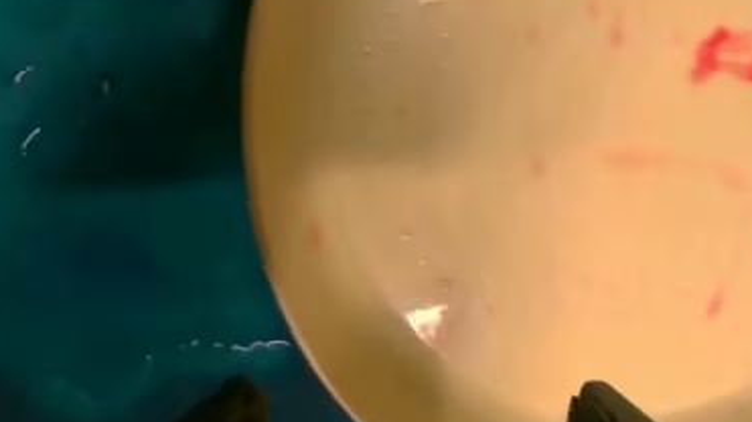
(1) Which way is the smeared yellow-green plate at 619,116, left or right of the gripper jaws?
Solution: Hmm, right.
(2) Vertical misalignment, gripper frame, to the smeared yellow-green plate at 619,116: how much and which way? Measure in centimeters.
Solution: Moving 2.4 centimetres up aligns it.
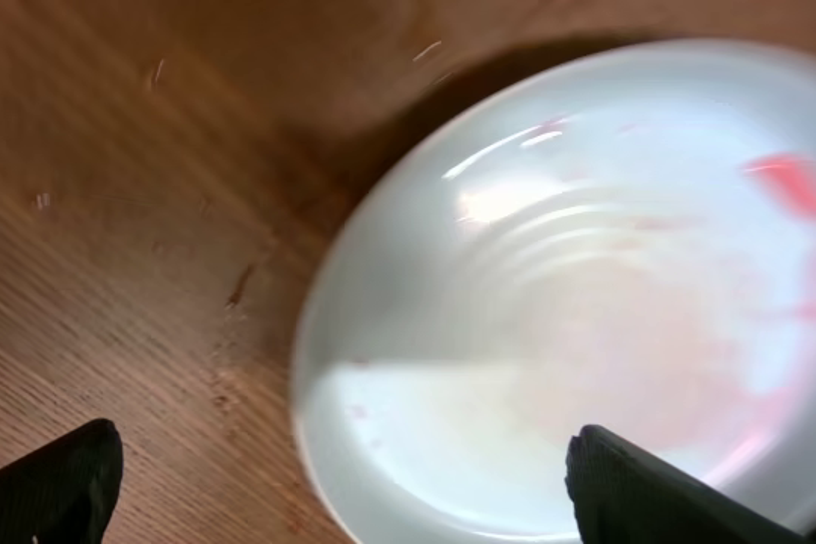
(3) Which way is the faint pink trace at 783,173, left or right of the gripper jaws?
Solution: Hmm, right.
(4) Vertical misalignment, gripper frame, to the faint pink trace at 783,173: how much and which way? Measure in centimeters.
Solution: Moving 3.7 centimetres up aligns it.
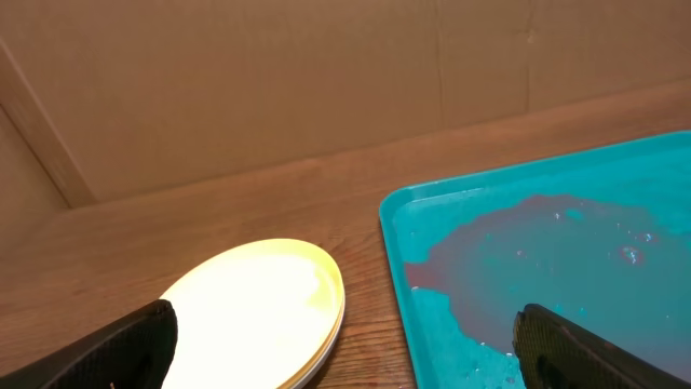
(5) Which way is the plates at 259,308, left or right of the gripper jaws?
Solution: Hmm, left.
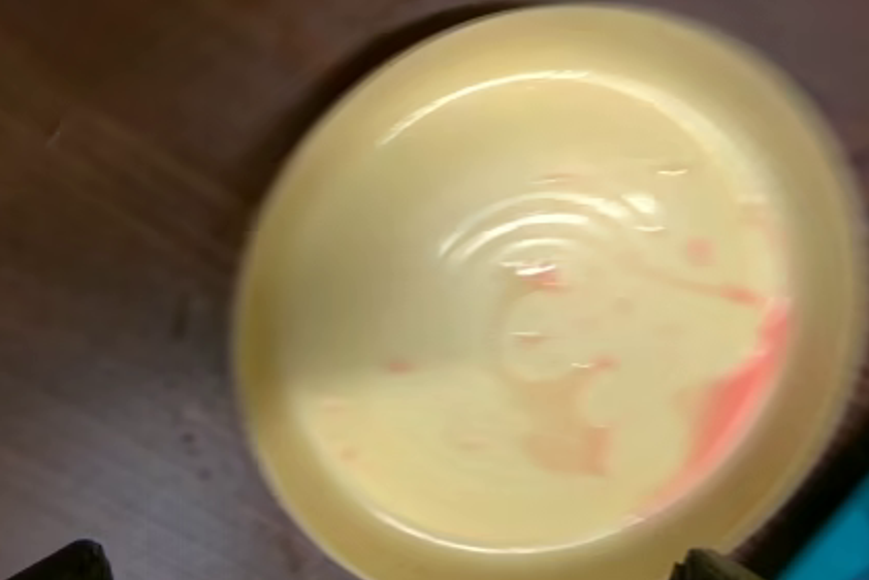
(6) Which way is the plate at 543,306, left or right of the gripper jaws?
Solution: Hmm, right.
